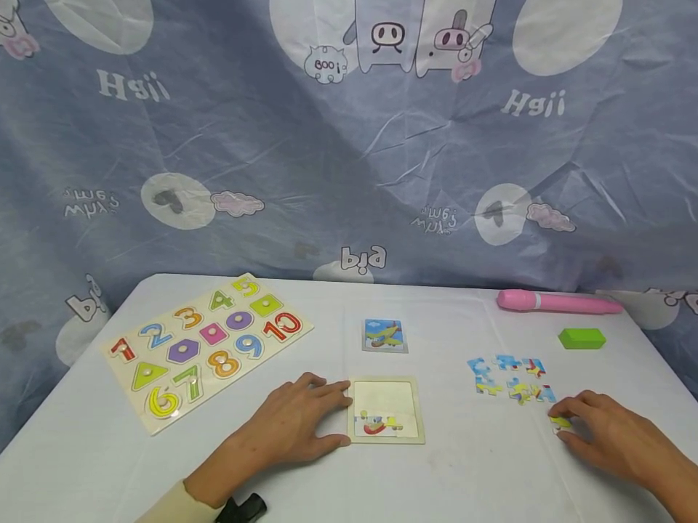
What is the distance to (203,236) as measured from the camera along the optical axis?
0.696m

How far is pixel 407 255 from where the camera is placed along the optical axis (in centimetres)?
71.4

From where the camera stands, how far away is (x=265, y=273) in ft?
2.490

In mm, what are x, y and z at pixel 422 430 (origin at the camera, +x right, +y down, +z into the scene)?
(106, 270, 493)

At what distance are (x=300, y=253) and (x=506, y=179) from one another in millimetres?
422

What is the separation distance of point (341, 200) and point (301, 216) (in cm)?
9.1

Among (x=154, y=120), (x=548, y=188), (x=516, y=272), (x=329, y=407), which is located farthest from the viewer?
(x=516, y=272)

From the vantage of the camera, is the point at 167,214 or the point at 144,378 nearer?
the point at 144,378

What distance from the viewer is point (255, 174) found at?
0.589 m

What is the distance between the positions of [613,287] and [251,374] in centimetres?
72.6

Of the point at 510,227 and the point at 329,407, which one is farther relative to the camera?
the point at 510,227

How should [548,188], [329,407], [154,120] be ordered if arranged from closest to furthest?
[329,407] < [154,120] < [548,188]

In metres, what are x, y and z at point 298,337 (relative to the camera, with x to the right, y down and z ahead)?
(-0.092, 0.153, 0.625)

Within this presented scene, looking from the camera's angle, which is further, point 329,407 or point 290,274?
point 290,274

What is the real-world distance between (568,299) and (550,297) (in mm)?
39

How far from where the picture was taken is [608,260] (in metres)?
0.640

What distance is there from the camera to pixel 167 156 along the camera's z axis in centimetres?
57.4

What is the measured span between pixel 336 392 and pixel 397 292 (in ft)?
0.959

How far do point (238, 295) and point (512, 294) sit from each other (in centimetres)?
54.3

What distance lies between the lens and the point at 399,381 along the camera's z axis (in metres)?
0.552

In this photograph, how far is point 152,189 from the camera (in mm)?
612

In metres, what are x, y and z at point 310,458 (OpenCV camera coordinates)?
(-0.049, 0.273, 0.429)

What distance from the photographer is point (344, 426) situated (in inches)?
19.58
